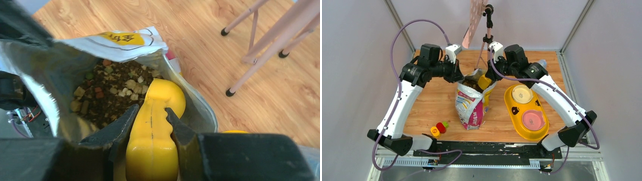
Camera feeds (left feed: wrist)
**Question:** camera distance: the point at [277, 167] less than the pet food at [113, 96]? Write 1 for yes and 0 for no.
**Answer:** 1

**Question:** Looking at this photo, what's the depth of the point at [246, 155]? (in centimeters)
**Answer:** roughly 3.1 cm

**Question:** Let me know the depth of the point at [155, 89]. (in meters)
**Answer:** roughly 0.174 m

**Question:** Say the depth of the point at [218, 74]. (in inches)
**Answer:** roughly 17.4 in

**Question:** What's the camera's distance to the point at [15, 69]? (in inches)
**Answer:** roughly 6.2 in

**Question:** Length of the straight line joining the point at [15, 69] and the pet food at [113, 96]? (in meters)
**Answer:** roughly 0.199 m

